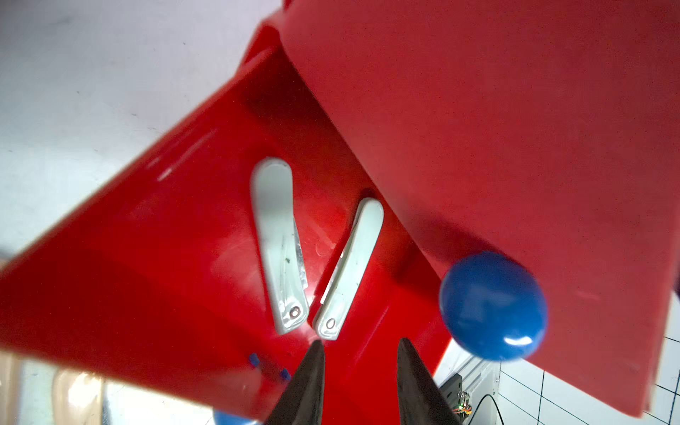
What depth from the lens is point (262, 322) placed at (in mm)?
150

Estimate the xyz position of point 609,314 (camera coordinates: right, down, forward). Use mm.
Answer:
(70, 26, 64)

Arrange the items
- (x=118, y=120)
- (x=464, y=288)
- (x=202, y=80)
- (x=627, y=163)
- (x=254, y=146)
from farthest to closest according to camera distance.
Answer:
(x=202, y=80), (x=118, y=120), (x=254, y=146), (x=464, y=288), (x=627, y=163)

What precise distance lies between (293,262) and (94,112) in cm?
14.8

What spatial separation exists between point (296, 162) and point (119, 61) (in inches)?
5.05

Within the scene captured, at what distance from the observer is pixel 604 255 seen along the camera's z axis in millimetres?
53

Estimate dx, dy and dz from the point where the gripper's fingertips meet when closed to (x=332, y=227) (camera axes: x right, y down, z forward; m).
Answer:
(-0.012, -0.041, 0.068)

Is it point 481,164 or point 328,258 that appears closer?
point 481,164

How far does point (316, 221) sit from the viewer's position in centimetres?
15.6

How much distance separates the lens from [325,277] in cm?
17.0

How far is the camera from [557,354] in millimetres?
95

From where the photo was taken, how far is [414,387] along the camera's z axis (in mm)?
69

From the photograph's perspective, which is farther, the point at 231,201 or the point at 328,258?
the point at 328,258

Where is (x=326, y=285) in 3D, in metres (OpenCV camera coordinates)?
(-0.017, 0.049, 0.173)

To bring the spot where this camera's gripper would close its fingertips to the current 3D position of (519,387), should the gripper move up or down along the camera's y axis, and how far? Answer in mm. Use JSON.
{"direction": "down", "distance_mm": 336}

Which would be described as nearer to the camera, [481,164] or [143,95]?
[481,164]

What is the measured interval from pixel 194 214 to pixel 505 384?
0.765 metres

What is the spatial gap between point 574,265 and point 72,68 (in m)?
0.246

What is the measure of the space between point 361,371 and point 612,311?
175mm

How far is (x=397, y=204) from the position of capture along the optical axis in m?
0.084

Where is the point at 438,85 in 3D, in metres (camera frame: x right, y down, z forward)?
(0.017, -0.023, 0.046)

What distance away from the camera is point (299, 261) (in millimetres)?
151

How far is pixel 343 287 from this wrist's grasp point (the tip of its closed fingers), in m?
0.076

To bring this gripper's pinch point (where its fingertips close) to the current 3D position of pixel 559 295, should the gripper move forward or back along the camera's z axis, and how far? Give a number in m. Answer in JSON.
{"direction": "back", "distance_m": 0.027}

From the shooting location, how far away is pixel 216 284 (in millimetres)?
133

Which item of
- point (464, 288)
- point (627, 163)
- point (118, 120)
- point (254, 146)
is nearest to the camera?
point (627, 163)

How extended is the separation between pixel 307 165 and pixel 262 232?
4.5 cm
